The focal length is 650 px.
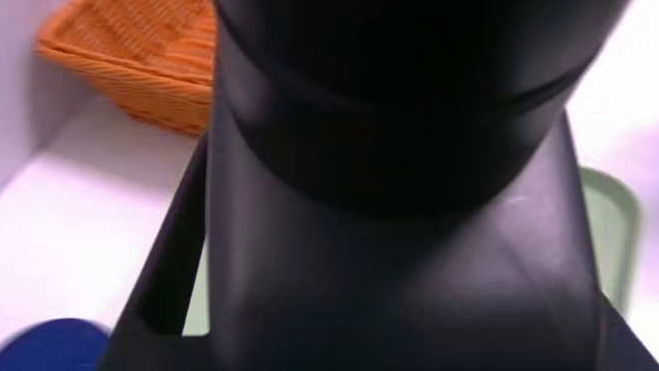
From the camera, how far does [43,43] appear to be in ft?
1.50

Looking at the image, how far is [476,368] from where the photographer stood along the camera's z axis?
69 millimetres

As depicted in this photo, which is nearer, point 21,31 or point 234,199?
point 234,199

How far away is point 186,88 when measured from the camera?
1.371 feet

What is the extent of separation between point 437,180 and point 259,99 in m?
0.02

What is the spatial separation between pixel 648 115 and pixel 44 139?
46.0 cm

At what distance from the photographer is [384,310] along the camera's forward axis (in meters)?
0.07

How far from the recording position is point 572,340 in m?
0.07

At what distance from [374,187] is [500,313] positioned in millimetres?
19

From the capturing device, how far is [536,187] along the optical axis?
0.08m

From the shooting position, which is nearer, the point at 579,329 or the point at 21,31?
the point at 579,329

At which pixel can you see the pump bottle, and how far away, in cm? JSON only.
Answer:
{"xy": [397, 124], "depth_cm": 5.7}

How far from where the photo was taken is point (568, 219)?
0.247 feet

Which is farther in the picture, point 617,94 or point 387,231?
point 617,94

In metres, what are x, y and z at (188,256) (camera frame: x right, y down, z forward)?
(-0.022, 0.011, 0.098)

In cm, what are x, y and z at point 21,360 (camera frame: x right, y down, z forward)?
(-7.4, 4.2, 15.2)

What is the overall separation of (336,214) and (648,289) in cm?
37.2

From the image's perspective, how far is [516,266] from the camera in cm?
7.2
